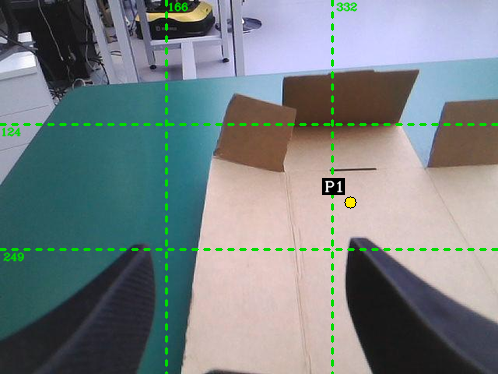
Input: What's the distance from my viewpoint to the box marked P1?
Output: Its depth is about 459 mm.
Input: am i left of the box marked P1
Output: yes
